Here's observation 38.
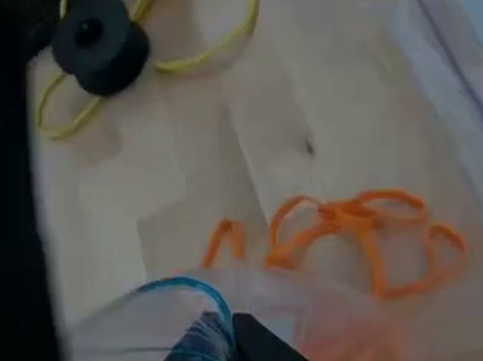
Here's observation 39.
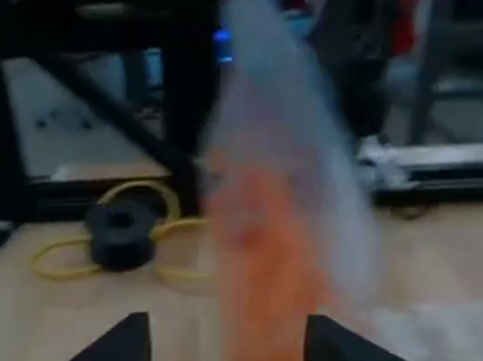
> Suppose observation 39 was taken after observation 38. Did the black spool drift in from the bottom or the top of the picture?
The top.
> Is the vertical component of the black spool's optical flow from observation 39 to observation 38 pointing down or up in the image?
Up.
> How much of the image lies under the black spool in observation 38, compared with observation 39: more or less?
More.
